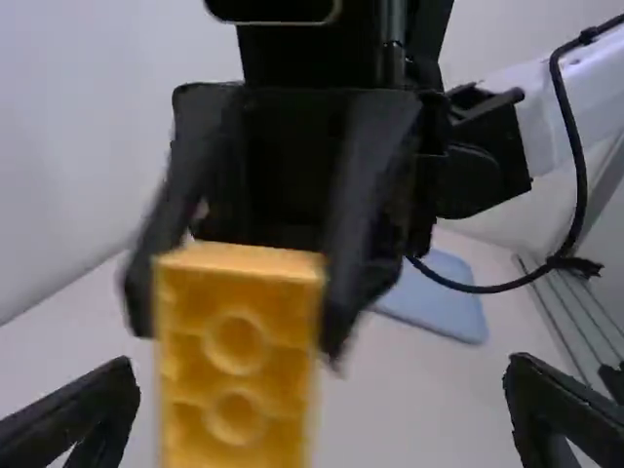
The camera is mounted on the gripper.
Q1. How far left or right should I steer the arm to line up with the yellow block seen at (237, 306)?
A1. 16 millimeters left

